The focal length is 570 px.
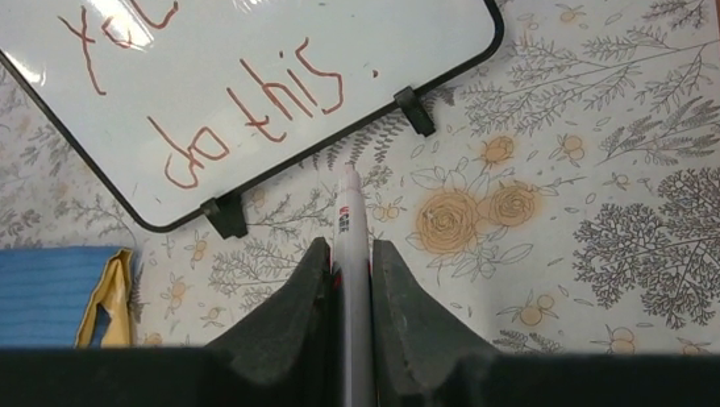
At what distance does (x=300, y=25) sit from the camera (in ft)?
1.163

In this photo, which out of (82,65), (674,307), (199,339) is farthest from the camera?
(199,339)

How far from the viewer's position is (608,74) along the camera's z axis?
1.143ft

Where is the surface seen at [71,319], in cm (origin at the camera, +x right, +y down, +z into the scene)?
(-21.8, 8.7, 43.0)

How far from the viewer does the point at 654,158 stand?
1.038 ft

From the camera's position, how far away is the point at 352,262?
0.455 feet

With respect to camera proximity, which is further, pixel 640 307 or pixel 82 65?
pixel 82 65

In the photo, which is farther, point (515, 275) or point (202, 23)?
point (202, 23)

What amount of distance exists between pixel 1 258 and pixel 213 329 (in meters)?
0.272

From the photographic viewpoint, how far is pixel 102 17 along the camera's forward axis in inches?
14.06

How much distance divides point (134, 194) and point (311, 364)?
37.1 centimetres

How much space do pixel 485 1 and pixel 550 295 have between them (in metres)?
0.178

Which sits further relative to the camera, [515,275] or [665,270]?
[515,275]

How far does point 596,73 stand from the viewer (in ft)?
1.154

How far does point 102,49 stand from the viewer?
36.7cm

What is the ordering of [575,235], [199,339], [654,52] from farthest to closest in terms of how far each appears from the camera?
[199,339]
[654,52]
[575,235]

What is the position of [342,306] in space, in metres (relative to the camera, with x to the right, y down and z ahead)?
(-0.004, 0.021, 0.118)

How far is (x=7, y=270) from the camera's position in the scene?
1.701ft

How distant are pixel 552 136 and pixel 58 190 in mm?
463

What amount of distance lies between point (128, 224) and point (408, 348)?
0.458 metres

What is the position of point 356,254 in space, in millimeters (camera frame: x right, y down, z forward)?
(-1, 13, 144)

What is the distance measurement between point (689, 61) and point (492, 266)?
166 mm

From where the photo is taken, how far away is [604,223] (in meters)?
0.315
